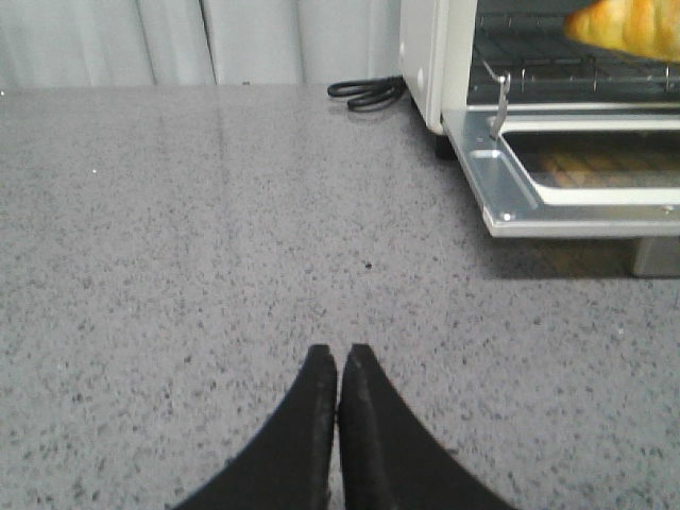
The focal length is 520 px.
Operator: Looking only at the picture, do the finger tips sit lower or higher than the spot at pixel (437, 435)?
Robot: higher
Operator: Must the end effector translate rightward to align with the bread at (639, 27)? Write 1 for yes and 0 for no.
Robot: 1
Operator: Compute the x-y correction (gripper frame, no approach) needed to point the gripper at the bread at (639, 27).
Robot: 7.6 in right, then 3.0 in up
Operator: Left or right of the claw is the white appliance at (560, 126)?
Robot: right
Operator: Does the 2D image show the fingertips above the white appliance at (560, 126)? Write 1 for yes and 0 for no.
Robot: 0
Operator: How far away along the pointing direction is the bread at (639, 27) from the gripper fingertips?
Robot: 10.3 in
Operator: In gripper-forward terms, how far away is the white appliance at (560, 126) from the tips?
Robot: 9.9 in
